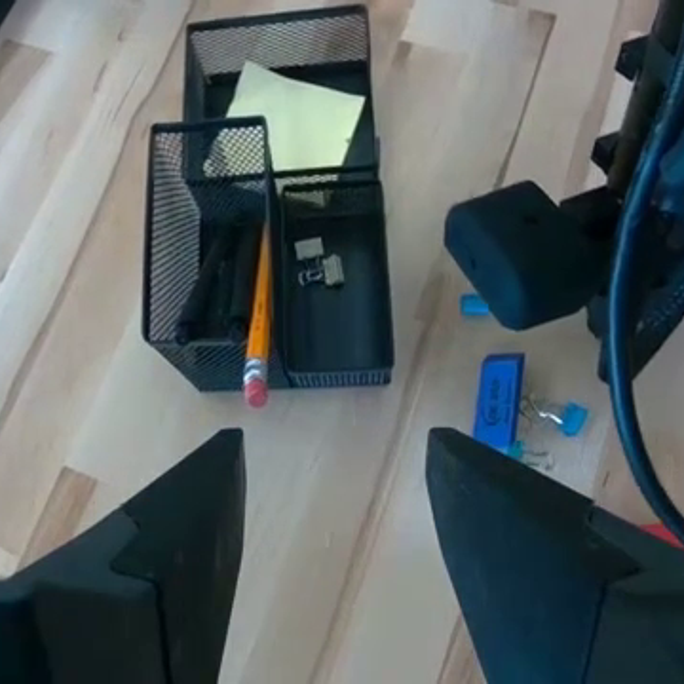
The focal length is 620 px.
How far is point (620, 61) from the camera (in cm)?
23.0
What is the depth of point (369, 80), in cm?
37.2
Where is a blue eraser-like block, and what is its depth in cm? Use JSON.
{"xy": [500, 379], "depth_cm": 31.2}
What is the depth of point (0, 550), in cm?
33.2
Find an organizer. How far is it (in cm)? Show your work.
Location: (337, 341)
Edges: (328, 182), (339, 387)
Size in pixels = √((339 - 328)² + (387 - 182)²) = 205 px
Real size ≈ 11.2 cm
Distance = focal length · real size / size in pixels = 620 · 11.2 / 205 = 33.9 cm
